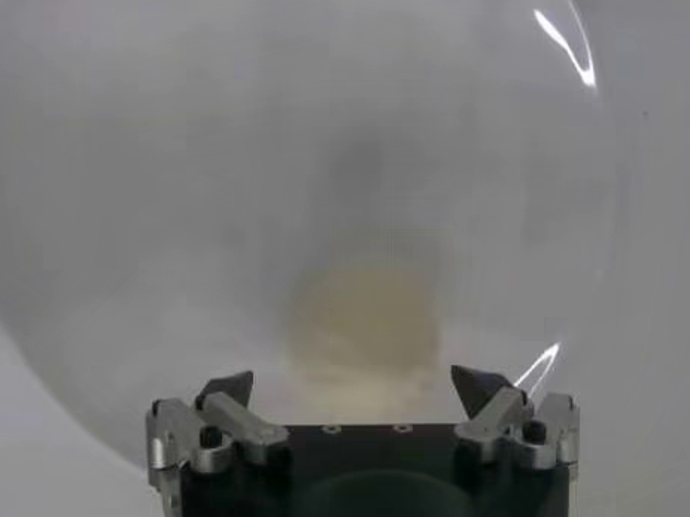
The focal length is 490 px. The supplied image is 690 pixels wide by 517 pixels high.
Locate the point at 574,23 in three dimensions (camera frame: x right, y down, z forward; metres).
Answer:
(0.119, -0.122, 0.259)

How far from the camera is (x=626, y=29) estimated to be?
298 millimetres

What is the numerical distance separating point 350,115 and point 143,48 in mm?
100

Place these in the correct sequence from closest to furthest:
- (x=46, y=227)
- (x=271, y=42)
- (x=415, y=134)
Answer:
(x=46, y=227) → (x=271, y=42) → (x=415, y=134)

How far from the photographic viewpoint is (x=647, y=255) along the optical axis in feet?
1.05

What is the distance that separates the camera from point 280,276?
245mm

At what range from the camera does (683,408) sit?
34.3cm

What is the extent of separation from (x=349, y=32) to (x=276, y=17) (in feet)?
0.12

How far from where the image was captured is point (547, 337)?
0.961ft

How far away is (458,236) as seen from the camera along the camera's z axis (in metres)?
0.27

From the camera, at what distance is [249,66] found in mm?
231

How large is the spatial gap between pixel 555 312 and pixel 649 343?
8.9cm

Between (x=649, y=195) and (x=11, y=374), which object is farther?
(x=649, y=195)

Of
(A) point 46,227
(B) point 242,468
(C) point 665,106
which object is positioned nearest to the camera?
(B) point 242,468

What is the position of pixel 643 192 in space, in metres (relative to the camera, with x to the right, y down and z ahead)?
(0.188, -0.041, 0.313)

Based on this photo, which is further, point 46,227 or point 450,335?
point 450,335

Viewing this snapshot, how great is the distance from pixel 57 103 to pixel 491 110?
0.690 feet

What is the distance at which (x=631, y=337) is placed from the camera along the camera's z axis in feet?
1.05

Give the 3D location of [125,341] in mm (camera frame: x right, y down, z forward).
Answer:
(-102, 39, 225)

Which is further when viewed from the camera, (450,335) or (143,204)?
(450,335)

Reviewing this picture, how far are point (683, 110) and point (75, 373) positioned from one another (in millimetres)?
382

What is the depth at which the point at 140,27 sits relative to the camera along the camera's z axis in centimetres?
21.1

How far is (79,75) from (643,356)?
1.188ft
